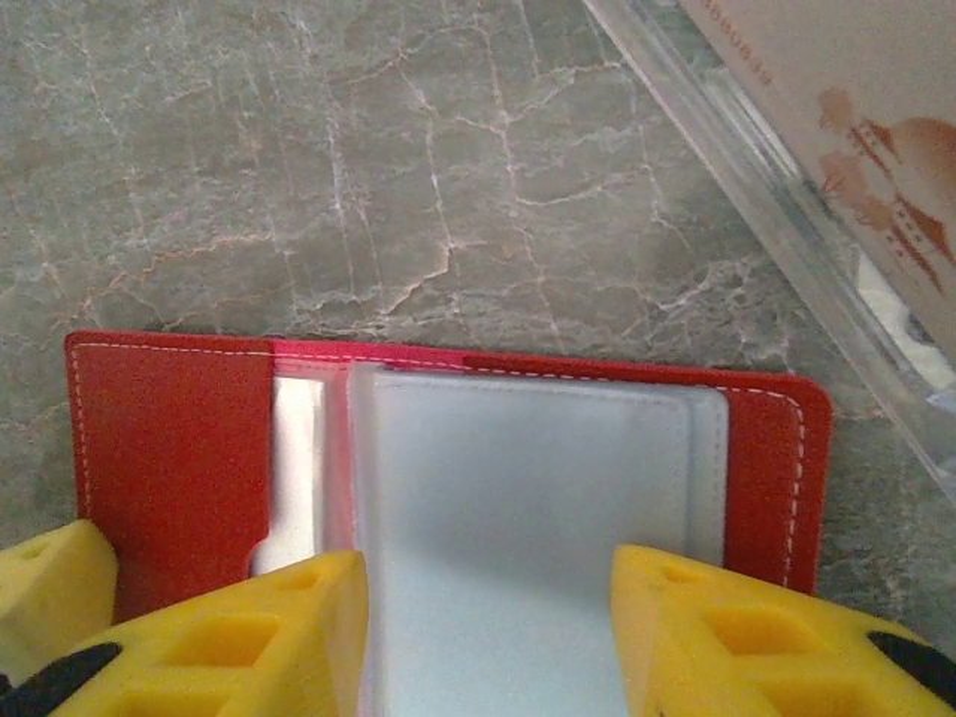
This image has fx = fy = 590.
What's the depth to the pale VIP card at (x=852, y=78)? Use centimetres. Round it. Write numbers in words.

Six centimetres.

As viewed from the wrist camera, by how much is the pale VIP card at (x=852, y=78) above or below the gripper's line? Use centimetres. Round it. Write numbers in words.

Up by seven centimetres.

Lateral offset, tool tip to the pale VIP card at (x=852, y=78)? Use centimetres. Round it. Write numbers in words.

Right by four centimetres.

